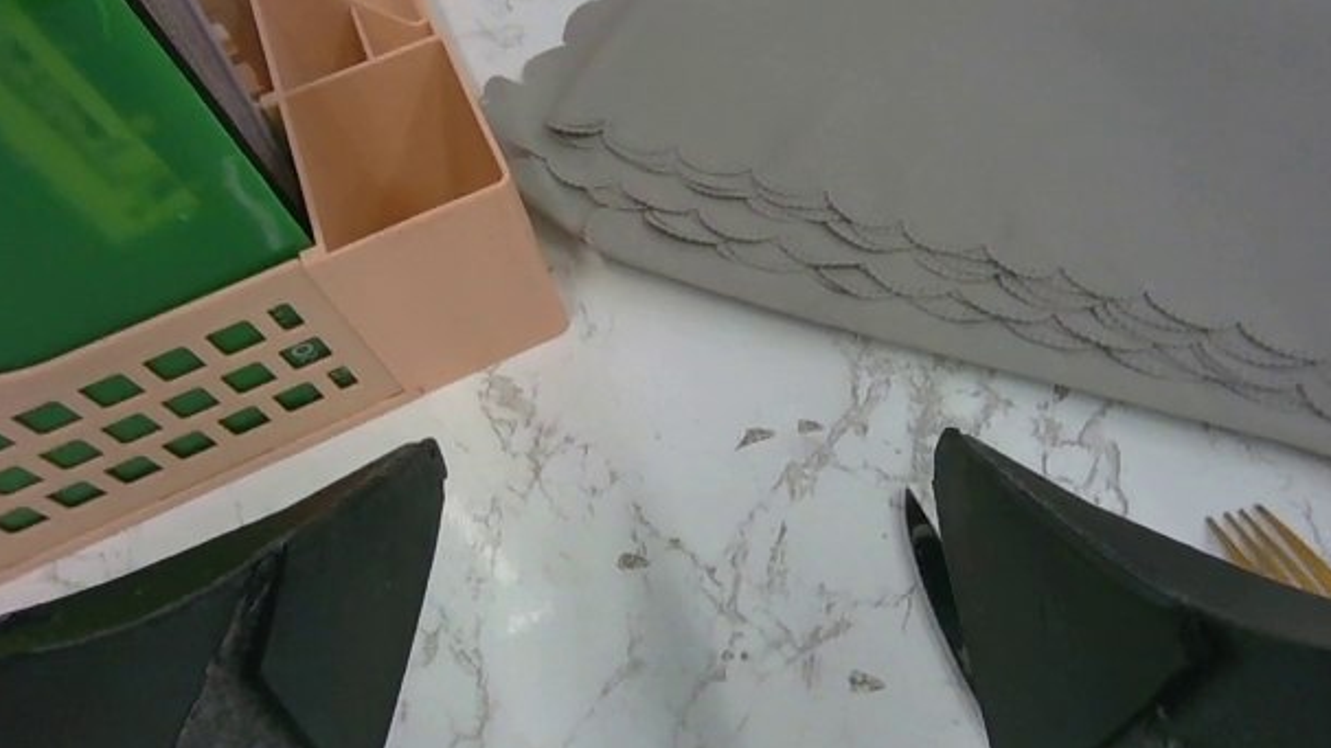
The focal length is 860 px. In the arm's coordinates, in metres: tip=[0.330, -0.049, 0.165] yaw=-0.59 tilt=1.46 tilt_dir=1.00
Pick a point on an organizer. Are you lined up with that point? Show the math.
Organizer: pixel (422, 288)
Where the gripper would land if lowered vertically: (761, 664)
Offset right in the picture ≈ -0.105 m
Offset up in the picture ≈ 0.112 m
Picture right, in the arm's axes = (cos(yaw), sin(yaw)) = (cos(-0.59), sin(-0.59)) = (0.831, -0.556)
Picture up, in the arm's axes = (-sin(yaw), cos(yaw)) = (0.556, 0.831)
Move = offset right × picture right + offset up × picture up = -0.105 × (0.831, -0.556) + 0.112 × (0.556, 0.831) = (-0.025, 0.151) m
New position = tip + move = (0.330, -0.049) + (-0.025, 0.151) = (0.305, 0.102) m
Length of the move = √((-0.025)² + 0.151²) = 0.153 m
Lined up (within 0.02 m)? 0.153 ≥ 0.02, so no
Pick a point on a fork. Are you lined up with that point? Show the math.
Fork: pixel (1259, 540)
Where the gripper would land if lowered vertically: (761, 664)
Offset right in the picture ≈ 0.161 m
Offset up in the picture ≈ 0.032 m
Picture right, in the arm's axes = (cos(yaw), sin(yaw)) = (cos(-0.59), sin(-0.59)) = (0.831, -0.556)
Picture up, in the arm's axes = (-sin(yaw), cos(yaw)) = (0.556, 0.831)
Move = offset right × picture right + offset up × picture up = 0.161 × (0.831, -0.556) + 0.032 × (0.556, 0.831) = (0.152, -0.063) m
New position = tip + move = (0.330, -0.049) + (0.152, -0.063) = (0.482, -0.112) m
Length of the move = √(0.152² + (-0.063)²) = 0.165 m
Lined up (within 0.02 m)? 0.165 ≥ 0.02, so no
